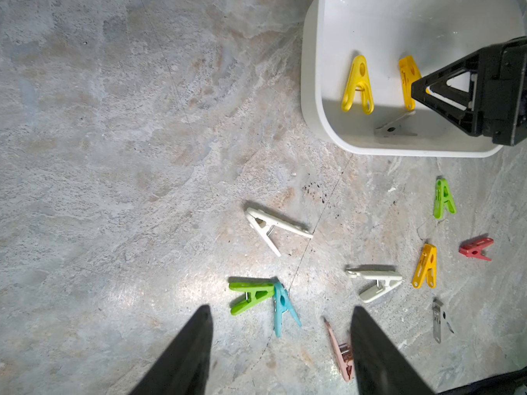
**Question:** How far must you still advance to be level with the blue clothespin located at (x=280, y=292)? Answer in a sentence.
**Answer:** Measured along the approach axis, the fingertips are short of the blue clothespin located at (x=280, y=292) by 13.1 cm.

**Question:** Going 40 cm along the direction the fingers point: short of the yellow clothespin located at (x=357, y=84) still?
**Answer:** no

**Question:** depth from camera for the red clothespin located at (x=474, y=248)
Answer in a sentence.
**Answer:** The red clothespin located at (x=474, y=248) is at a depth of 36.2 cm.

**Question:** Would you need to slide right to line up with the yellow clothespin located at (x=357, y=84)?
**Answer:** yes

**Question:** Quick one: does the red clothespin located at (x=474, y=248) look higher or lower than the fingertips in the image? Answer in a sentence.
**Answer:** The red clothespin located at (x=474, y=248) is higher in the image.

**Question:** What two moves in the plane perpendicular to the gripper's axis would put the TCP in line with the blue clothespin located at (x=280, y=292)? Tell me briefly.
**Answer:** Move the gripper 0.2 cm left and 15.1 cm down.

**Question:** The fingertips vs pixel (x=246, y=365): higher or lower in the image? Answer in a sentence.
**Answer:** The fingertips are higher in the image.

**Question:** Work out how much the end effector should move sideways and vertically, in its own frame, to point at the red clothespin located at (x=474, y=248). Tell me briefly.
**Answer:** Move the gripper 26.8 cm right and 16.9 cm down.

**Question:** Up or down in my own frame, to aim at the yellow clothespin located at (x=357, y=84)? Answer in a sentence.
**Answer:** Seen from the hand camera, aiming at the yellow clothespin located at (x=357, y=84) calls for a shift up.

